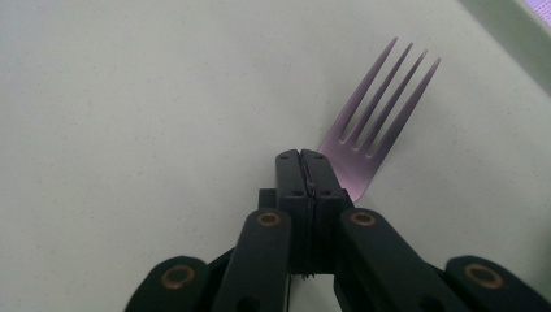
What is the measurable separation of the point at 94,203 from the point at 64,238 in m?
0.02

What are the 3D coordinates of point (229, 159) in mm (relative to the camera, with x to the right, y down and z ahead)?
(-19, 1, 118)

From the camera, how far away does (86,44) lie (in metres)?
0.13

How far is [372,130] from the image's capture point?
0.381ft

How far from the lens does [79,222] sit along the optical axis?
0.12 meters

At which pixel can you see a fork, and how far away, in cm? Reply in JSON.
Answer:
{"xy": [351, 161], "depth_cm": 9.8}

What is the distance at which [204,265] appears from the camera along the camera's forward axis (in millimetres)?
58

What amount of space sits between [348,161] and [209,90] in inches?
2.64

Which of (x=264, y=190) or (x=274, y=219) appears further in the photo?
(x=264, y=190)

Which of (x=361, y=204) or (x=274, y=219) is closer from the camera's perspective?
(x=274, y=219)

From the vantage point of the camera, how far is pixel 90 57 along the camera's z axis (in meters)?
0.13

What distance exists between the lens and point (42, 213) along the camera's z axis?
0.12m

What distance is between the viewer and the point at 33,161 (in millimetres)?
121

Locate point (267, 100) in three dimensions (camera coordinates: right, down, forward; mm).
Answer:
(-3, -23, 121)

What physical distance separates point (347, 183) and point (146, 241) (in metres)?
0.08

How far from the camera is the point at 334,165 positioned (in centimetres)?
9.4

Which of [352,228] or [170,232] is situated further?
[170,232]
